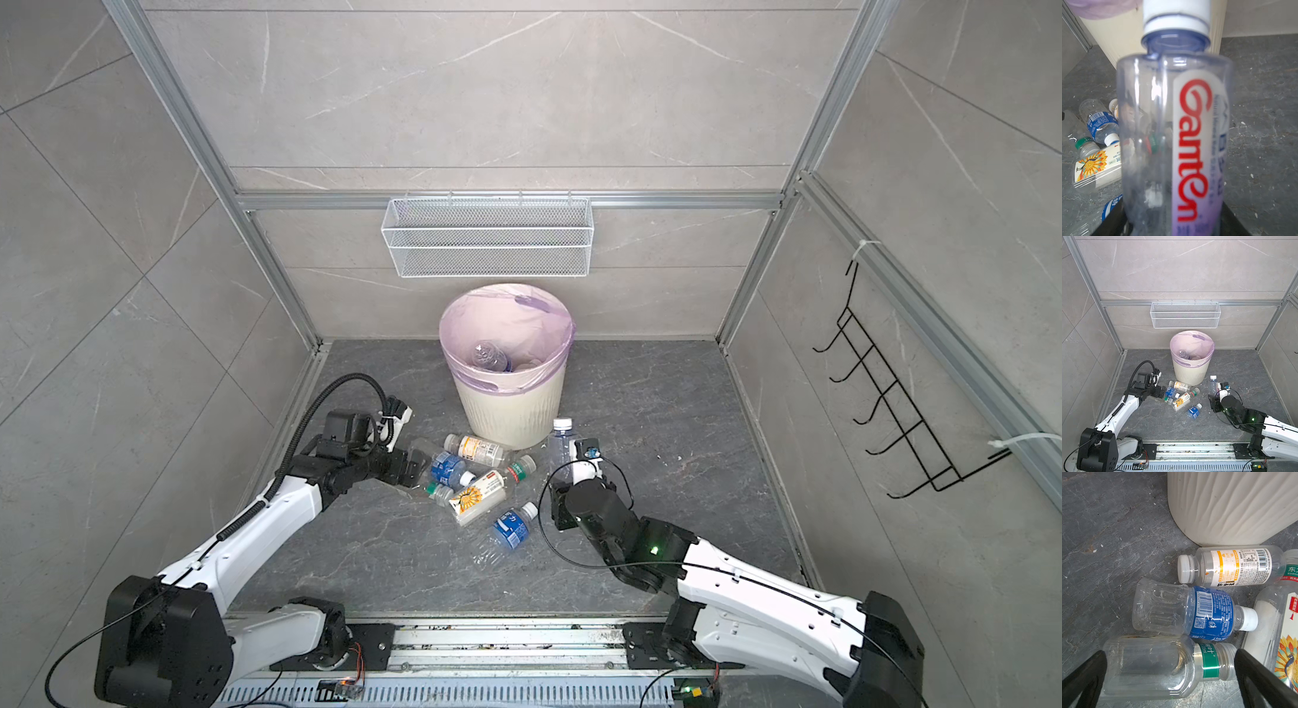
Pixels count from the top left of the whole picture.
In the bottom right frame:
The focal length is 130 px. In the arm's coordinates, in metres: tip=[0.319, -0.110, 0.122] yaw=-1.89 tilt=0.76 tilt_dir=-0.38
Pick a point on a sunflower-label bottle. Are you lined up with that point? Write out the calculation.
Sunflower-label bottle: at (1285, 635)
Where the gripper would land, going straight down: (1167, 648)
Gap right in the image ≈ 0.135 m
Gap up in the image ≈ 0.011 m
Image right, in the arm's axes = (cos(yaw), sin(yaw)) = (cos(-1.89), sin(-1.89)) = (-0.314, -0.949)
Image up, in the arm's axes = (-sin(yaw), cos(yaw)) = (0.949, -0.314)
Move = gap right * image right + gap up * image up = 0.135 * (-0.314, -0.949) + 0.011 * (0.949, -0.314) = (-0.032, -0.132) m
Target = tip + move = (0.319, -0.110) + (-0.032, -0.132) = (0.287, -0.242) m
Length of the move = sqrt((-0.032)^2 + (-0.132)^2) = 0.136 m
Lined up (within 0.02 m)? 0.136 >= 0.02, so no
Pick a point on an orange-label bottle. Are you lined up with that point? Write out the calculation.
Orange-label bottle: at (1231, 566)
Where the gripper would land, going straight down: (1167, 648)
Gap right in the image ≈ 0.085 m
Gap up in the image ≈ 0.092 m
Image right, in the arm's axes = (cos(yaw), sin(yaw)) = (cos(-1.89), sin(-1.89)) = (-0.314, -0.949)
Image up, in the arm's axes = (-sin(yaw), cos(yaw)) = (0.949, -0.314)
Move = gap right * image right + gap up * image up = 0.085 * (-0.314, -0.949) + 0.092 * (0.949, -0.314) = (0.061, -0.110) m
Target = tip + move = (0.319, -0.110) + (0.061, -0.110) = (0.380, -0.220) m
Length of the move = sqrt(0.061^2 + (-0.110)^2) = 0.126 m
Lined up (within 0.02 m)? 0.126 >= 0.02, so no
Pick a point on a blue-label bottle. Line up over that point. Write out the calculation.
Blue-label bottle: at (1196, 612)
Where the gripper would land, going straight down: (1167, 648)
Gap right in the image ≈ 0.034 m
Gap up in the image ≈ 0.035 m
Image right, in the arm's axes = (cos(yaw), sin(yaw)) = (cos(-1.89), sin(-1.89)) = (-0.314, -0.949)
Image up, in the arm's axes = (-sin(yaw), cos(yaw)) = (0.949, -0.314)
Move = gap right * image right + gap up * image up = 0.034 * (-0.314, -0.949) + 0.035 * (0.949, -0.314) = (0.023, -0.043) m
Target = tip + move = (0.319, -0.110) + (0.023, -0.043) = (0.342, -0.153) m
Length of the move = sqrt(0.023^2 + (-0.043)^2) = 0.049 m
Lined up before moving (within 0.02 m)? 0.049 >= 0.02, so no
